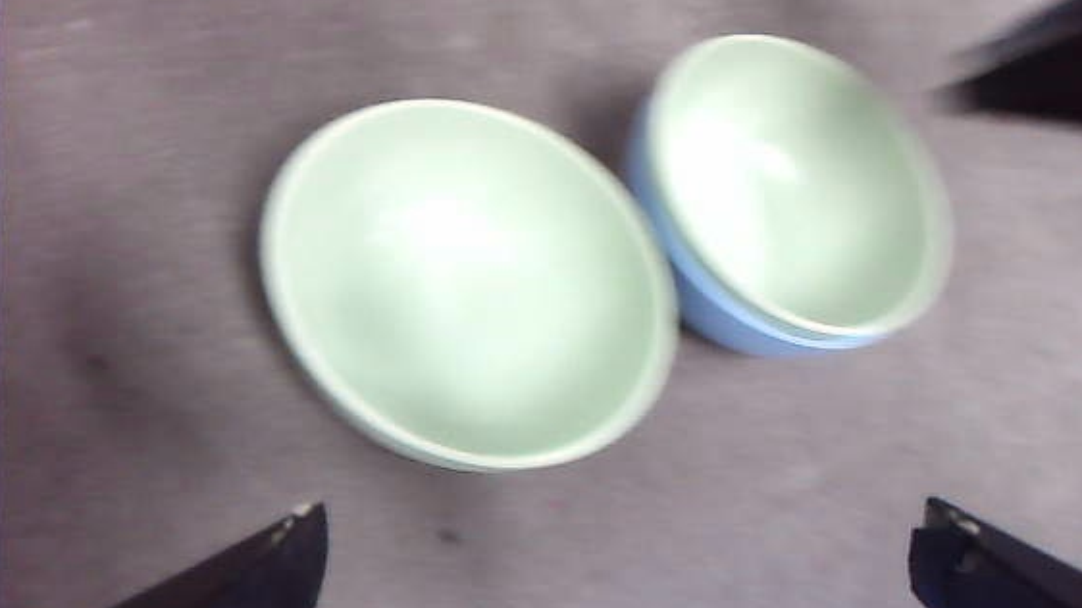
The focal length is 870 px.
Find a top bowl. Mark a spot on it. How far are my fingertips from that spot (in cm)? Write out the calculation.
Where the fingertips would meet: pixel (631, 565), depth: about 12.3 cm
Top bowl: pixel (466, 281), depth: about 34.9 cm
Forward = object depth - fingertip depth = 34.9 - 12.3 = 22.6 cm
Right of the fingertips: about -6.4 cm
Down from the fingertips: about -5.9 cm
Total distance = sqrt(forward^2 + right^2 + down^2) = sqrt(22.6^2 + (-6.4)^2 + (-5.9)^2) = 24.2 cm
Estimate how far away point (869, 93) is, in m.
0.41
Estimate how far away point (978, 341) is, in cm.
47.6
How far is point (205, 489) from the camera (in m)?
0.28
